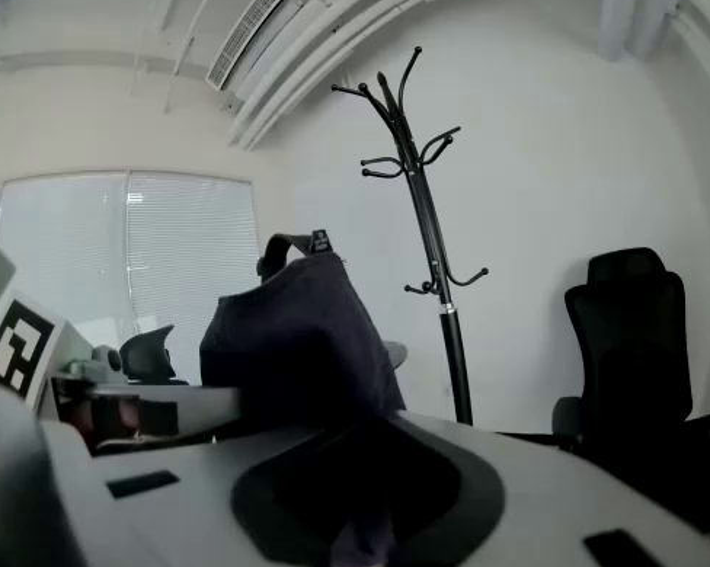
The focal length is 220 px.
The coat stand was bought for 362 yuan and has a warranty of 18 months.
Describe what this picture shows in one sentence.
A dim, wide-angle view of an office with a dark fabric item in the middle, a black coat stand behind it, a black office chair at the right and window blinds at the left.

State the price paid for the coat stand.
362 yuan

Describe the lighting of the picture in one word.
dim

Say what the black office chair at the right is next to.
a white wall

How far are point (x=354, y=143) and the point @ (x=296, y=343) from each other (centimetres)?
Roughly 175.1 cm

So which is further, point (x=445, y=226) or the point @ (x=296, y=343)?
Point (x=445, y=226)

The rack @ (x=431, y=243) closer than 80 cm to the lens?
Yes

